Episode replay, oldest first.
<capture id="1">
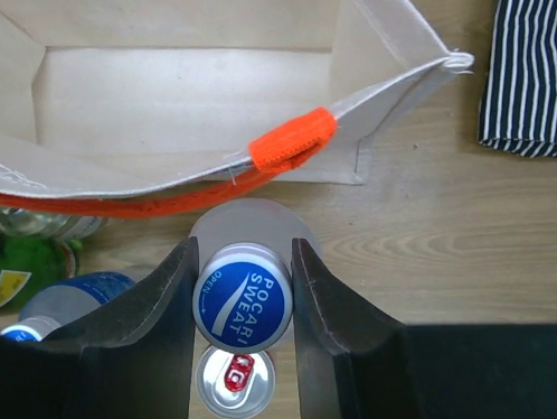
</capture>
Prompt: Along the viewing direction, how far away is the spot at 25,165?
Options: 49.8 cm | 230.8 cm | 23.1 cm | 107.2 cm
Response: 23.1 cm

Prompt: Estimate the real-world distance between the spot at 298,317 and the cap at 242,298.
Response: 2.1 cm

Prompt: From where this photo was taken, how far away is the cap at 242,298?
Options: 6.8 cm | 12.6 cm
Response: 12.6 cm

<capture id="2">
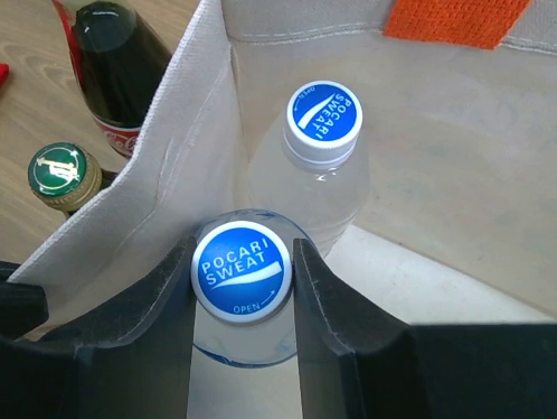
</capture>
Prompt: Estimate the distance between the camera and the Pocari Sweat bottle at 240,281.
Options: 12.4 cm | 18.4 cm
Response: 12.4 cm

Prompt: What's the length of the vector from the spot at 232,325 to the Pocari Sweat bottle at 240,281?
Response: 1.2 cm

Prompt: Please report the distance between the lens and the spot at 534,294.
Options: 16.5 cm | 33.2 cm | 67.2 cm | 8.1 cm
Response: 33.2 cm

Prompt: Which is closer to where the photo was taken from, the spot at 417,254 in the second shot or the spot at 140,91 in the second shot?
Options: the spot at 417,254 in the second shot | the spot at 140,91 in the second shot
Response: the spot at 140,91 in the second shot

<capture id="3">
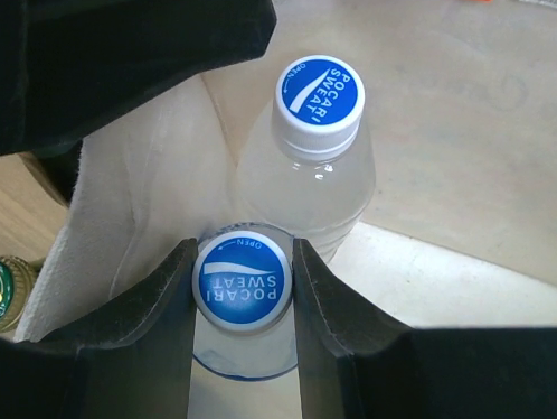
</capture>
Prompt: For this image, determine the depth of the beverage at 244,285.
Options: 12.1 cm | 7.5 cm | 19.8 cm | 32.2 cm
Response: 12.1 cm

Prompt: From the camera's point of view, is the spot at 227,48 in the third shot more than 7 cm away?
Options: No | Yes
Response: Yes

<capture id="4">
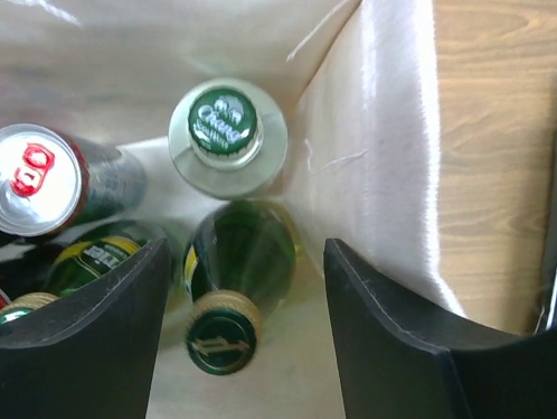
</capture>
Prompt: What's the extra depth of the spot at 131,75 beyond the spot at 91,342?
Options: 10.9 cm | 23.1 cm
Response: 10.9 cm

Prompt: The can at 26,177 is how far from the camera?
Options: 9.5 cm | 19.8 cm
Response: 19.8 cm

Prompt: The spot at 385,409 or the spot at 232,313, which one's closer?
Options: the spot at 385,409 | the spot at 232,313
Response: the spot at 385,409

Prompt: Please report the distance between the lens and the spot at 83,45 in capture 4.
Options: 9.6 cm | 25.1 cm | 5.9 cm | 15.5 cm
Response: 15.5 cm

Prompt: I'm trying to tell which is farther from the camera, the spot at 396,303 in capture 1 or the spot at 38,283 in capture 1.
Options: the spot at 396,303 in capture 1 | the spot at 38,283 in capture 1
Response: the spot at 396,303 in capture 1

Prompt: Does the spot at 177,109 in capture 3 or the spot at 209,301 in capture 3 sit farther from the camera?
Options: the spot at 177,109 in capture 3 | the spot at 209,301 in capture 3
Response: the spot at 177,109 in capture 3

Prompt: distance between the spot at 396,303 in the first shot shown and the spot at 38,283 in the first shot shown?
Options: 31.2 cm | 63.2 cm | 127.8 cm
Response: 31.2 cm

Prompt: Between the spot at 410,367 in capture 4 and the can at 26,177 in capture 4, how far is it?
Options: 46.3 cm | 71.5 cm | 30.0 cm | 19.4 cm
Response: 19.4 cm

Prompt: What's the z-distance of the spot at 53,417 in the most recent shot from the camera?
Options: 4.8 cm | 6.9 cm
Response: 6.9 cm

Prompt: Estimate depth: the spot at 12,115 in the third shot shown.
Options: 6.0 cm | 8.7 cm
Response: 6.0 cm

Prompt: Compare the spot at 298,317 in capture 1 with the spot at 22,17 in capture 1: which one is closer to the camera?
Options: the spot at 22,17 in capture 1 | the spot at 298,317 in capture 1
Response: the spot at 298,317 in capture 1

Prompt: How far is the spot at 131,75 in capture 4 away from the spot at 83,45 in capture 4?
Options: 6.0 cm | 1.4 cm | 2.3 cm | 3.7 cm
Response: 3.7 cm

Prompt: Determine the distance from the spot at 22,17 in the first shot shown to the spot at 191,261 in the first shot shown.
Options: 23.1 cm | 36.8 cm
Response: 36.8 cm

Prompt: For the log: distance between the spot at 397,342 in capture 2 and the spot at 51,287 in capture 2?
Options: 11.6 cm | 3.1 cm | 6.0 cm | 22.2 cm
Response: 11.6 cm

